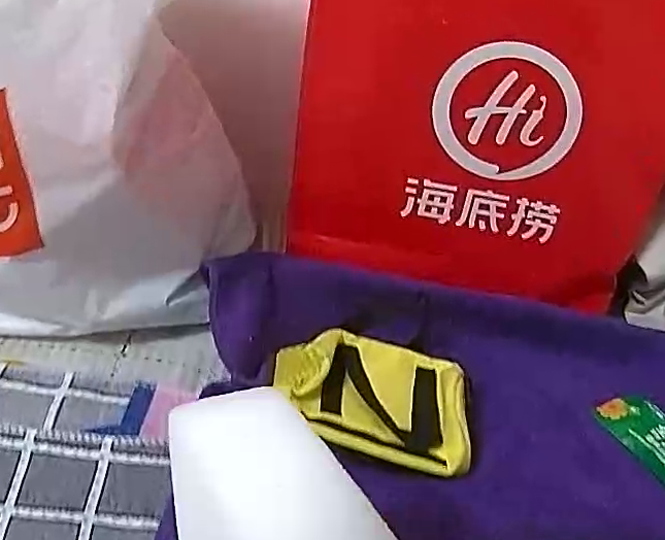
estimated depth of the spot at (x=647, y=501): 31.6cm
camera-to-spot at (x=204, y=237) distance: 35.6cm
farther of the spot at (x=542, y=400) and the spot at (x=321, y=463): the spot at (x=542, y=400)
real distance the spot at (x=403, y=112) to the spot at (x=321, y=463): 25.3cm
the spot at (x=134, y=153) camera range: 28.2cm
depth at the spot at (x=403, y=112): 34.6cm
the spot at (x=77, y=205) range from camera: 28.2cm
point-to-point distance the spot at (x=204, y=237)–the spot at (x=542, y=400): 22.7cm
